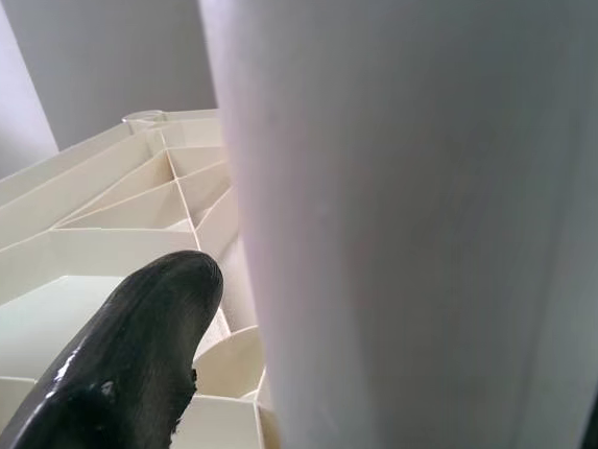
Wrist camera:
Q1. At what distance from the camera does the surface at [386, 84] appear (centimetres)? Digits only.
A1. 4.7

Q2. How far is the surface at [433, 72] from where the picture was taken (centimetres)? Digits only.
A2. 4.4

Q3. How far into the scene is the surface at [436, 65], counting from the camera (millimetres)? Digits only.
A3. 44

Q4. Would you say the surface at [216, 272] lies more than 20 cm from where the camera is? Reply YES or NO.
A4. NO

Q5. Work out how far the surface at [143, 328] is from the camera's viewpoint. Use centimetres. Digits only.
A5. 6.7

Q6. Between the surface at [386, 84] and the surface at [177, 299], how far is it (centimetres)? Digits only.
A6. 5.3

